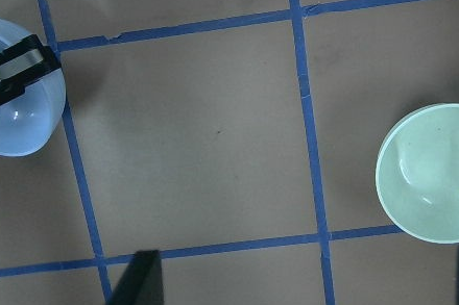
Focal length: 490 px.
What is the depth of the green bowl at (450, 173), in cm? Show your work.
Physical size ~ 13.1 cm
Edge pixels: (450, 104), (450, 243)
Apparent size = 243 - 104 = 139 px
Depth = focal length * physical size / apparent size = 490 * 13.1 / 139 = 46.2 cm
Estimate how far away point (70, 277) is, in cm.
54.0
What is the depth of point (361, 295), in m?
0.531
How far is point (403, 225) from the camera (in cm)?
45.5
